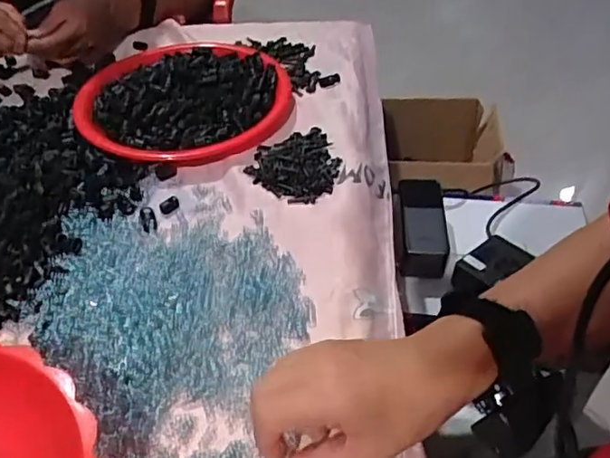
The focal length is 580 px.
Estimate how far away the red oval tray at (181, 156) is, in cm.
72.4
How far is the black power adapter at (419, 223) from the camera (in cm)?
74.8
